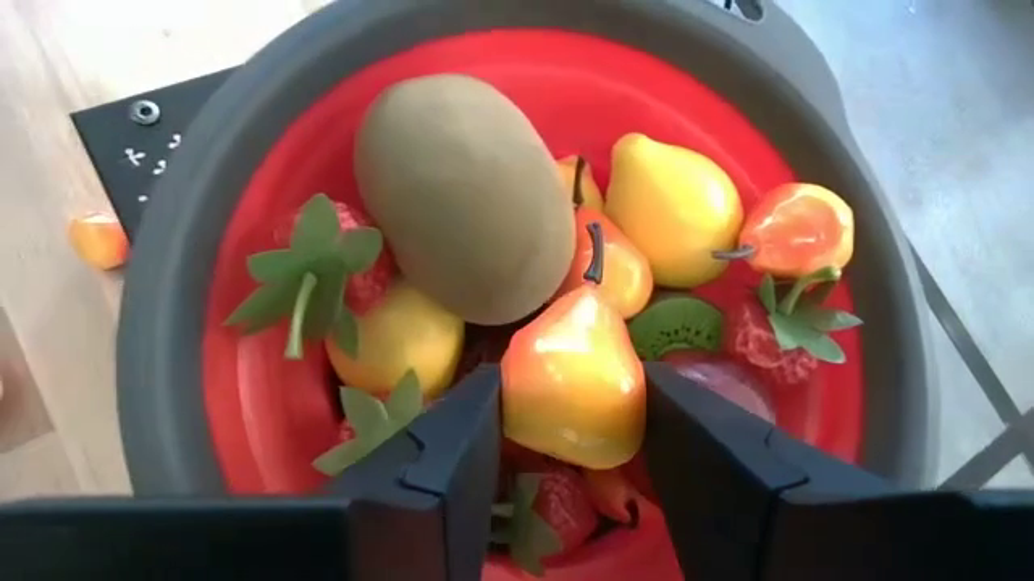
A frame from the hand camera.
### the yellow lemon located at (674,205) how wide
Answer in cm. Reply in plain English.
That'd be about 4.2 centimeters.

### Which is nearest the camera out of the large brown kiwi located at (464,192) and the yellow-orange pear located at (569,375)? Reply in plain English.
Looks like the yellow-orange pear.

### What is the direct line distance between the cut kiwi slice located at (676,325) and the yellow lemon located at (674,205) in cm? Reply in plain English.
Somewhere around 3.7 centimeters.

### From the camera, how far is the small orange fruit located at (802,229) in cm? Reply in plain English.
The small orange fruit located at (802,229) sits about 15.0 centimeters away.

### Which is farther from the spot the photo was taken from, the cut kiwi slice located at (676,325) or the red bowl located at (193,372)? Reply in plain English.
My answer is the cut kiwi slice.

